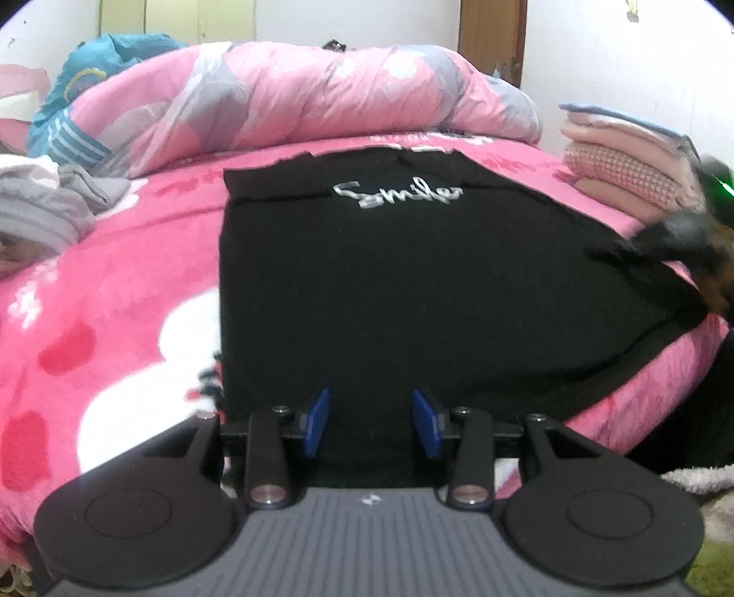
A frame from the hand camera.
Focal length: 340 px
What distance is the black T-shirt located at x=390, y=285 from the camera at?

250 mm

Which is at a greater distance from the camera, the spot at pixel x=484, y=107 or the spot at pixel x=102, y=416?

the spot at pixel x=484, y=107

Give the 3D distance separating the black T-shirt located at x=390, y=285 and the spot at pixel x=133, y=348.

185 mm

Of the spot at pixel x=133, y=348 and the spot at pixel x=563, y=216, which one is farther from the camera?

the spot at pixel x=563, y=216

